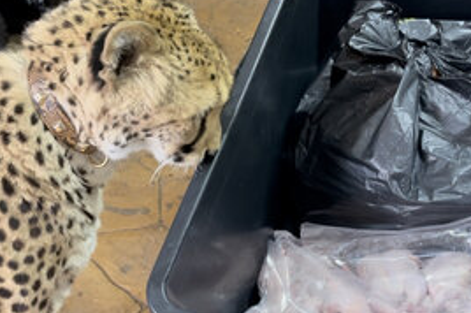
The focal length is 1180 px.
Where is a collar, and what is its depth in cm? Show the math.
Location: (58, 118)
Edge pixels: (28, 69), (97, 166)
Size in pixels = √((97 - 28)² + (166 - 69)²) = 119 px
Real size ≈ 12.3 cm
Distance from the camera = focal length · real size / size in pixels = 1180 · 12.3 / 119 = 122.0 cm
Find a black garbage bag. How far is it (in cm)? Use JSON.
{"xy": [431, 123], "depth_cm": 148.4}
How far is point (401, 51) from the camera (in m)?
1.500
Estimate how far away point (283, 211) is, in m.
1.591
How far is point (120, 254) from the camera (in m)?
1.711
